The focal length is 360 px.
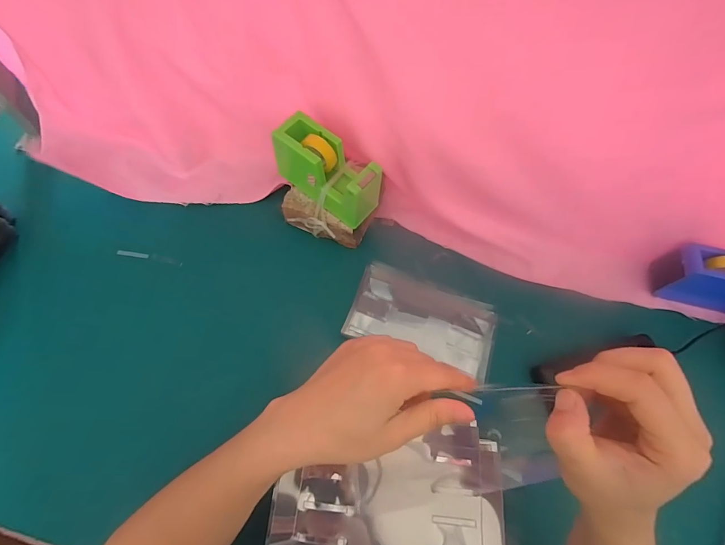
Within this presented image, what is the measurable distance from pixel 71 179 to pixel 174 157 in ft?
0.467

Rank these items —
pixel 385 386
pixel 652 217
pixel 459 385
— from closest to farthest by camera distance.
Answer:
pixel 385 386 < pixel 459 385 < pixel 652 217

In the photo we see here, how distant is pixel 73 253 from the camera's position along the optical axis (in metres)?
0.462

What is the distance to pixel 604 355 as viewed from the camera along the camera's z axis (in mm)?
216

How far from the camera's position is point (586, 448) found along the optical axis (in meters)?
0.198

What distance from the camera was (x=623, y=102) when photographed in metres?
0.372

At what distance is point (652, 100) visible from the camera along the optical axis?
0.374m

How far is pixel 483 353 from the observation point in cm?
44.0

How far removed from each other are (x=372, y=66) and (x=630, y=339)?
17.47 inches

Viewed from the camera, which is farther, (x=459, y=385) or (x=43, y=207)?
(x=43, y=207)

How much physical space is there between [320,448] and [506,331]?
0.330 meters

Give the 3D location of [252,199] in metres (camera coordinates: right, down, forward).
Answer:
(-0.157, -0.105, 0.510)

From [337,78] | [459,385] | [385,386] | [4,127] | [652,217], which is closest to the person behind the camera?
[385,386]

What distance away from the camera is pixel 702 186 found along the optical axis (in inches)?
17.12

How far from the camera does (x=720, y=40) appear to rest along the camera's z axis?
12.76 inches

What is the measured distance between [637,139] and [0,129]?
0.855 meters

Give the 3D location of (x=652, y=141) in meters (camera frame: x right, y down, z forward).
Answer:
(0.326, -0.148, 0.405)

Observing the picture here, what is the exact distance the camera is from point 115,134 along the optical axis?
48.1 centimetres

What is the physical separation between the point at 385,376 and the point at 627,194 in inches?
15.97

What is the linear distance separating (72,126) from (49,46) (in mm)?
96

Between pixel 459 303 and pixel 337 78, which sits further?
pixel 459 303

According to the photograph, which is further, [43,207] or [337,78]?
[43,207]

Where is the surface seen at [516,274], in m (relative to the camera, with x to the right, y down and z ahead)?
(0.209, 0.002, 0.493)
